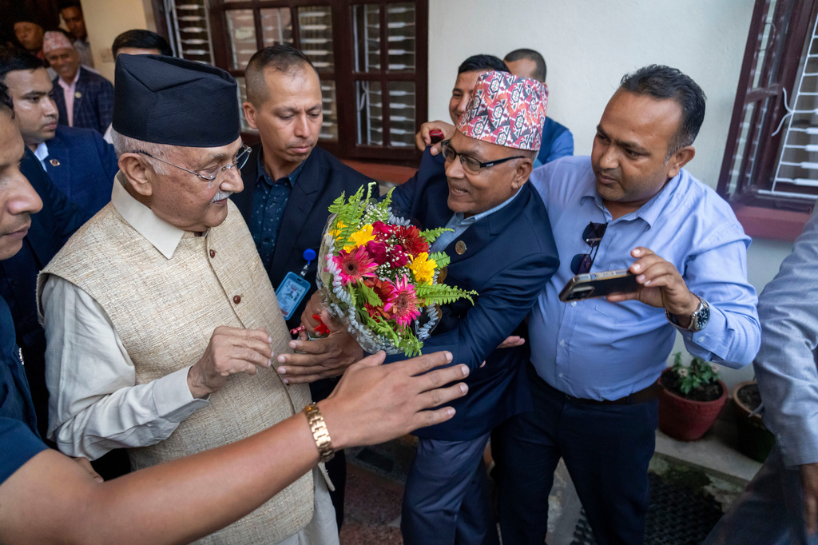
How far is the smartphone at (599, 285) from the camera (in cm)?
94.0
